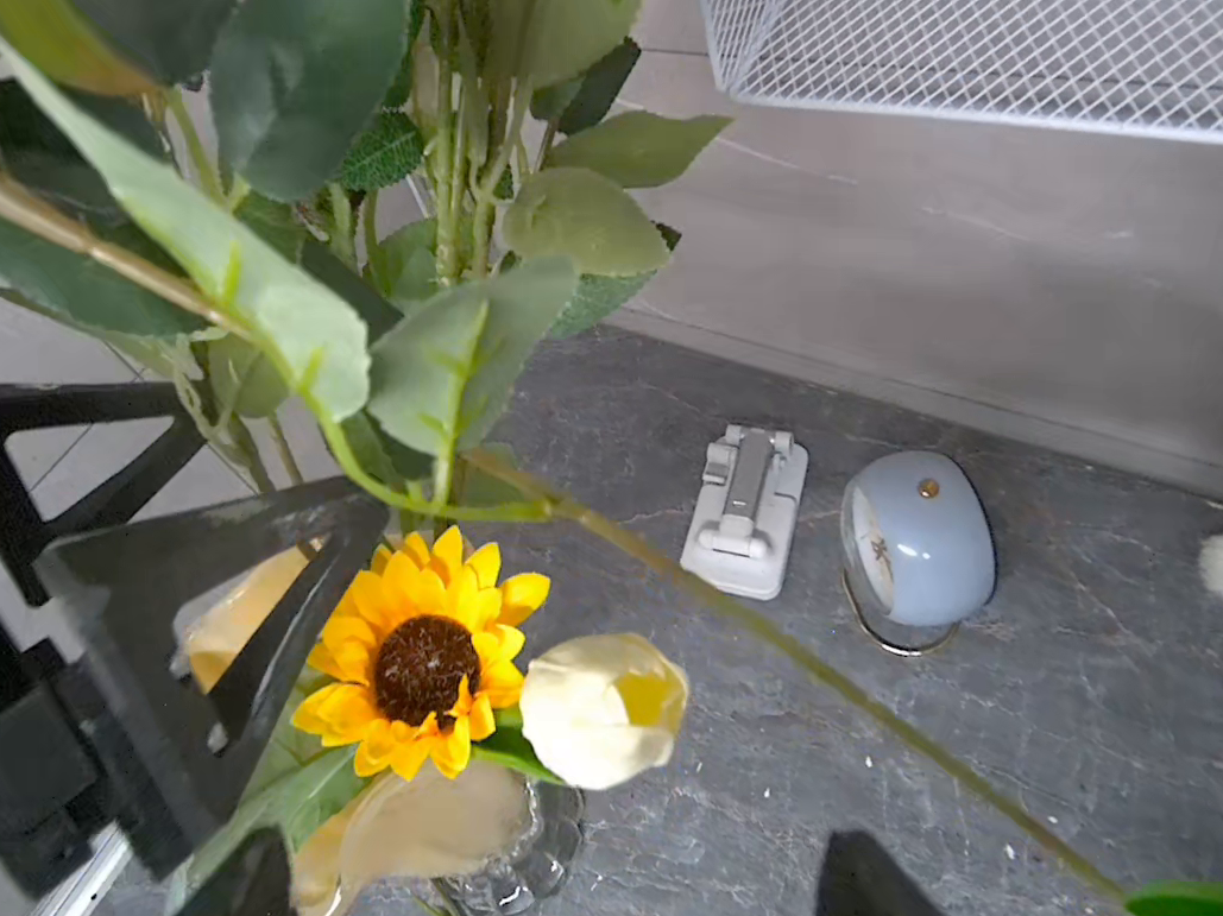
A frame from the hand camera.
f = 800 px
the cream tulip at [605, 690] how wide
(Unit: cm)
4.0 centimetres
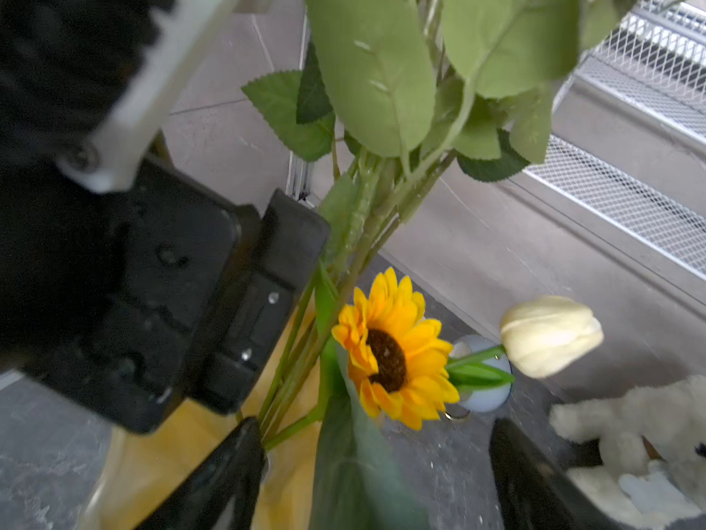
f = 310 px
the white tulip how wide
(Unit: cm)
4.7 centimetres
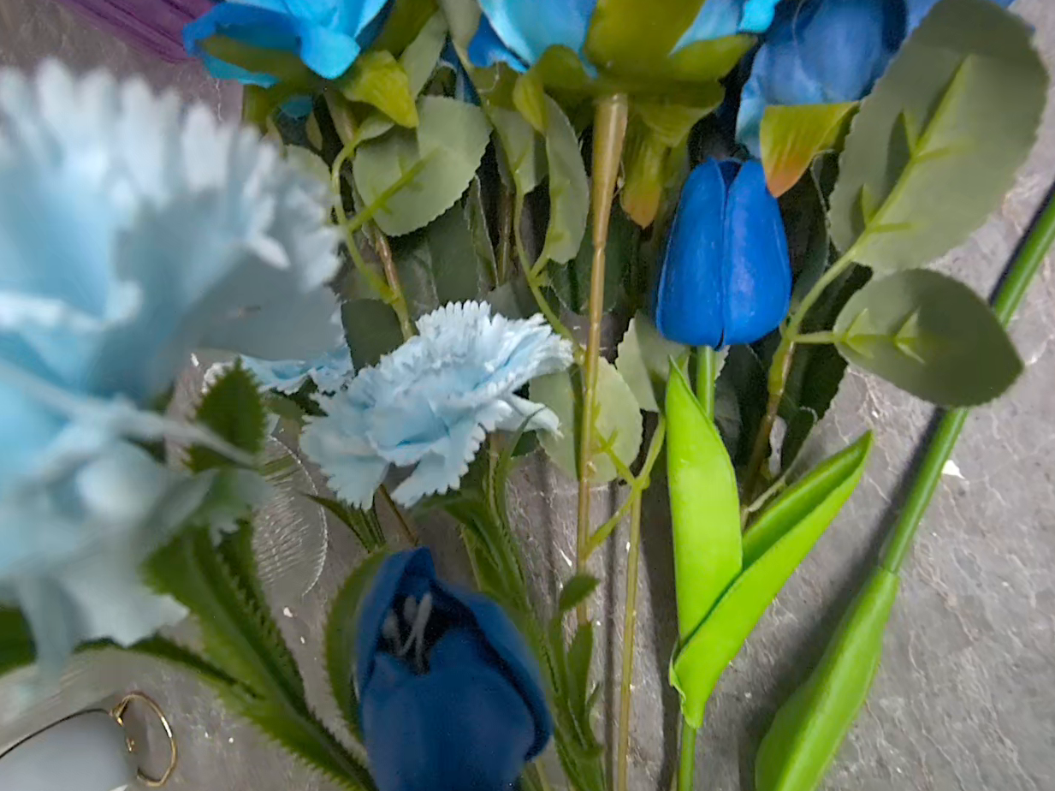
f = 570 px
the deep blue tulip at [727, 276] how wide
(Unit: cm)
2.9 centimetres
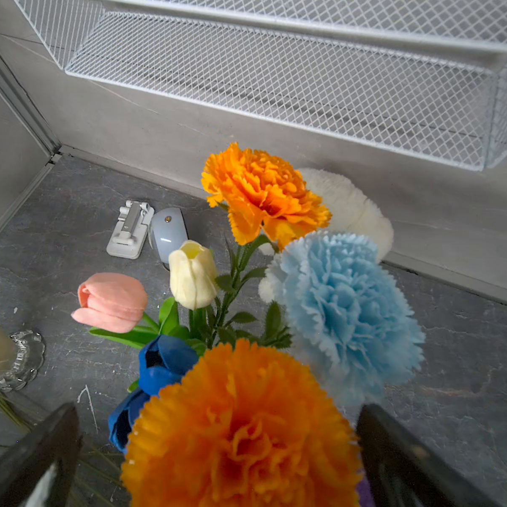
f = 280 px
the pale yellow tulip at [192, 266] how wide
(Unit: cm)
2.9 centimetres
